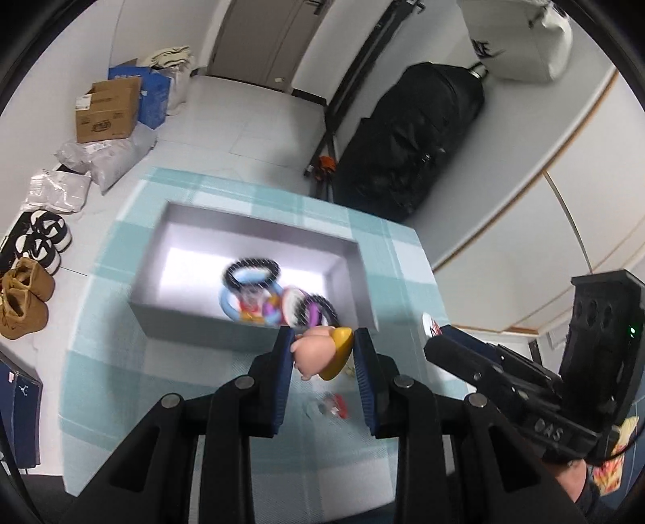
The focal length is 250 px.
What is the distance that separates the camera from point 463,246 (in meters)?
0.437

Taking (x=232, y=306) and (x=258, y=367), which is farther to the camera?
(x=232, y=306)

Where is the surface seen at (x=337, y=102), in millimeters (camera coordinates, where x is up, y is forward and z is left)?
(1473, 1759, -132)

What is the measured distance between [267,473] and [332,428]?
70 millimetres

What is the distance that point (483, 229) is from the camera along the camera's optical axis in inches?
15.55

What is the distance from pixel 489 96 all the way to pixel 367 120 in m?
0.317

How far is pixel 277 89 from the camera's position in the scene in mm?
1843

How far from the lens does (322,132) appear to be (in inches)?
62.15

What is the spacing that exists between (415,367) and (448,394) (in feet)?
0.212

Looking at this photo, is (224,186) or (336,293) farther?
(224,186)

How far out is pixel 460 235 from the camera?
0.425m

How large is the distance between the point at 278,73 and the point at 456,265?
2.303 metres

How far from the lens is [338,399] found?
7.91 inches

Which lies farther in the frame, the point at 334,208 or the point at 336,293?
the point at 334,208

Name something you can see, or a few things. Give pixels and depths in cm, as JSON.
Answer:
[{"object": "grey open box", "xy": [258, 335], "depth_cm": 16.3}, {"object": "black bag", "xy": [407, 133], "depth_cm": 39.6}]

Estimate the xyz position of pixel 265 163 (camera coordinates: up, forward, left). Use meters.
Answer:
(0.536, 1.086, 0.268)

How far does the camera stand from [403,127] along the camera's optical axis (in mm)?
397

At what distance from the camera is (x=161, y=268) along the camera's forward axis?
190mm
